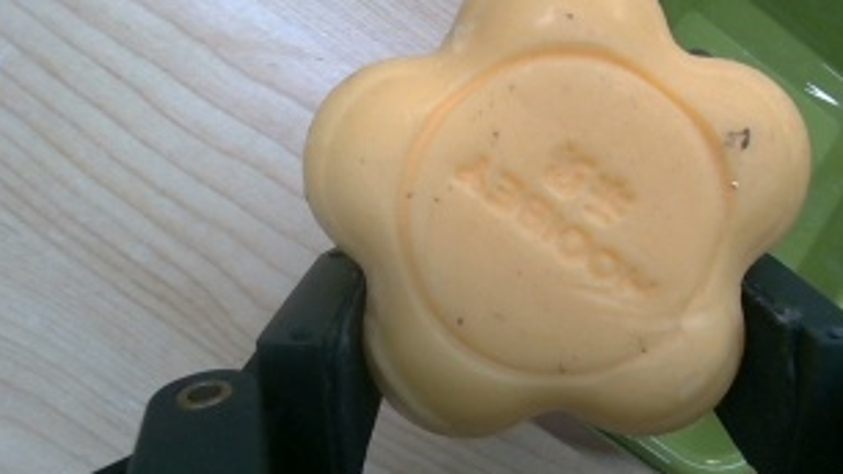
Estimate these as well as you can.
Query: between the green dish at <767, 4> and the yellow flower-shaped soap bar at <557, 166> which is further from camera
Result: green dish
